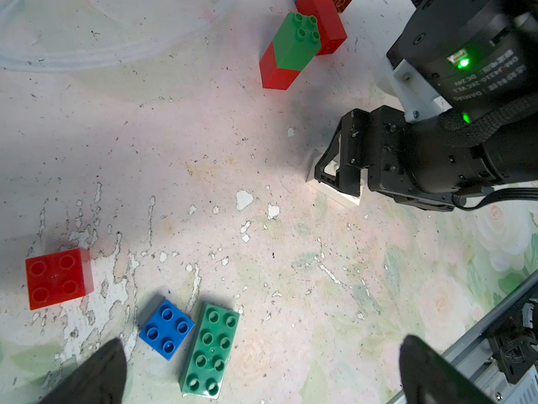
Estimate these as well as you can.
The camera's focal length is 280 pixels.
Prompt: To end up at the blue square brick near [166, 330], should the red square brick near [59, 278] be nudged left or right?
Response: right

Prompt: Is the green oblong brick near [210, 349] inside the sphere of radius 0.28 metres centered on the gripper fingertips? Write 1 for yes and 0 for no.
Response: 1

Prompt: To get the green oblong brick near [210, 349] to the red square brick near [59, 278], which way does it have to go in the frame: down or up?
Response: up

